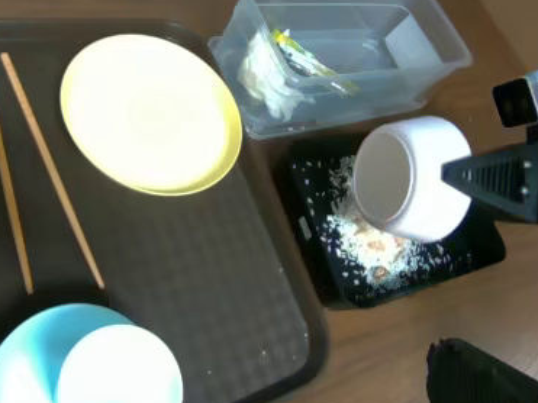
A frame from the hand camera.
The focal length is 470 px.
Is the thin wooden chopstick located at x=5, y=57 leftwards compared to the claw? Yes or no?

yes

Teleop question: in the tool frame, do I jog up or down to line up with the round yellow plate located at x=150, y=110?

down

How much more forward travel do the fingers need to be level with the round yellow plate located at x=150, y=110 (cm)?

39.9

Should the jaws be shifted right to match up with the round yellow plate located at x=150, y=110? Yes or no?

no

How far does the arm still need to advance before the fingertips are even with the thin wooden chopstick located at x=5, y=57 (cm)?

38.3

